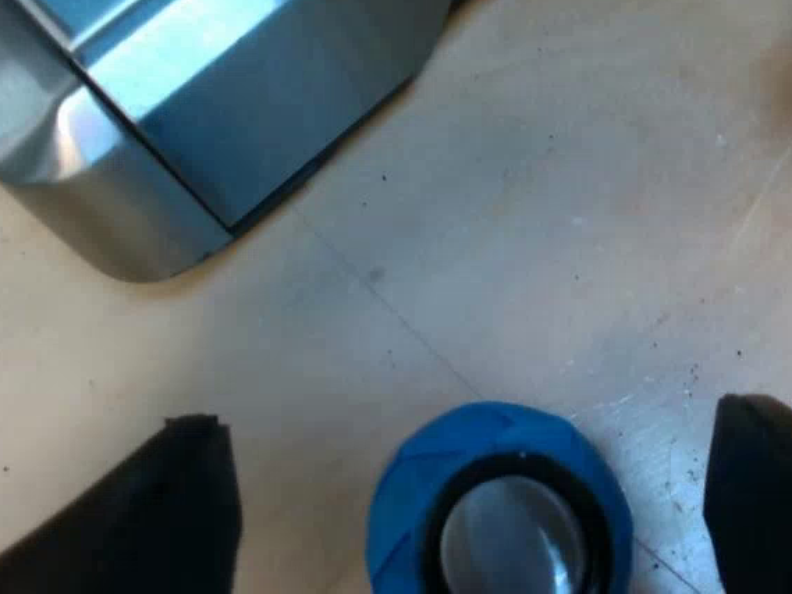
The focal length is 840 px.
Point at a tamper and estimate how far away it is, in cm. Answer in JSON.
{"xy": [500, 511], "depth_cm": 10.4}
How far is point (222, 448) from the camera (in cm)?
11.4
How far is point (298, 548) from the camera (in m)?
0.170
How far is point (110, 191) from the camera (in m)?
0.144
